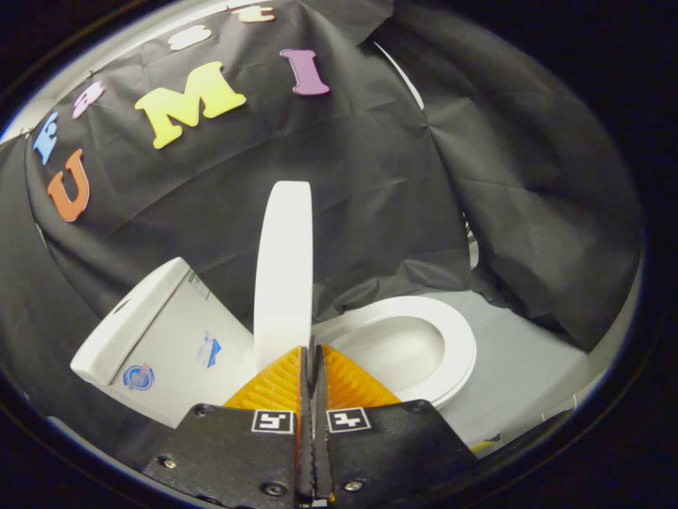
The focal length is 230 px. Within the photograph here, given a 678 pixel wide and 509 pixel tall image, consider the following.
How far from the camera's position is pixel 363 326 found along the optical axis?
0.523 m

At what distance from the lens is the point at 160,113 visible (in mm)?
471

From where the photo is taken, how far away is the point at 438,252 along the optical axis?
46.61 inches

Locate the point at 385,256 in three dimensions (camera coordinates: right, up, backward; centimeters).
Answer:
(25.0, -1.0, -120.8)

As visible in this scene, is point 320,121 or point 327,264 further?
point 327,264

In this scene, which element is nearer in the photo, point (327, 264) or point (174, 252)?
point (174, 252)

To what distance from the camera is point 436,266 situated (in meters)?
1.220

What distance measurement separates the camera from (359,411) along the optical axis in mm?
67

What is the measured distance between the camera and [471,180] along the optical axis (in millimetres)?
787

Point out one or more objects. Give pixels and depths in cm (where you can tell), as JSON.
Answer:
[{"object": "white toilet", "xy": [416, 346], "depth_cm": 49.6}, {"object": "pale grey floor", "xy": [522, 353]}]

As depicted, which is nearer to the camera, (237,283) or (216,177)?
(216,177)

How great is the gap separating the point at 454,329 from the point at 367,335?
0.221 metres

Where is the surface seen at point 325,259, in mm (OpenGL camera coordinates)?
(-63, -30, -1116)

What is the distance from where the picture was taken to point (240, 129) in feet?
2.251

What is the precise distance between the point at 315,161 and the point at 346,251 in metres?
0.514

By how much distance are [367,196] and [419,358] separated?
33.12 inches

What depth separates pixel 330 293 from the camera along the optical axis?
1199mm

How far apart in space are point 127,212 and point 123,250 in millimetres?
197
